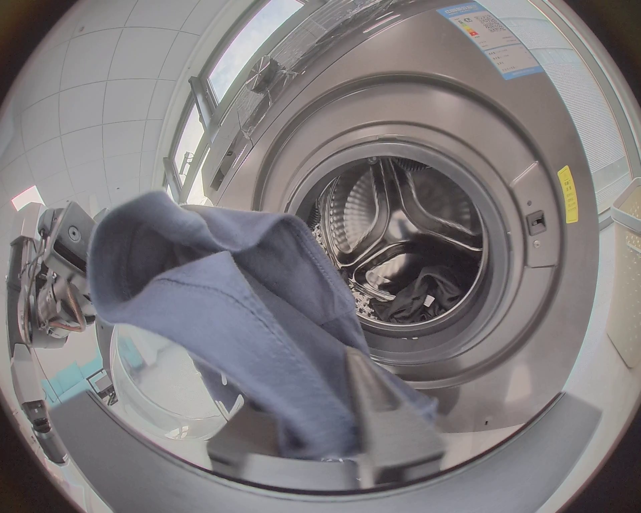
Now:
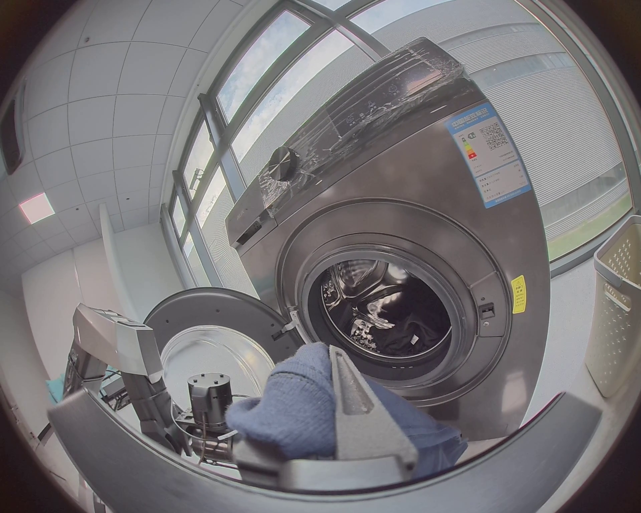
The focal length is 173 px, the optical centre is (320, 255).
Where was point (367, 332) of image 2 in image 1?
[366, 304]
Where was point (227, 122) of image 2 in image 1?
[218, 102]
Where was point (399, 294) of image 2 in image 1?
[404, 257]
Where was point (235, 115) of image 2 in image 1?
[226, 94]
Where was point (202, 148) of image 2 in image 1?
[192, 130]
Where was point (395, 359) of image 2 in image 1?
[404, 327]
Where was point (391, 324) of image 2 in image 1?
[394, 295]
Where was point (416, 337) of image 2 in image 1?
[430, 297]
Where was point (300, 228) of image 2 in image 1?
[280, 140]
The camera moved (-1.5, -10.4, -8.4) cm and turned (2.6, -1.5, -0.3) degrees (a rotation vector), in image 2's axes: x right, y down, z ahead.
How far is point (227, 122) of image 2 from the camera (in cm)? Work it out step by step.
In image 1: (218, 102)
Lens distortion: too large to triangulate
Depth ~ 139.2 cm
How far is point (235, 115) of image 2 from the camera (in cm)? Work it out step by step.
In image 1: (226, 94)
Lens distortion: too large to triangulate
Depth ~ 128.4 cm
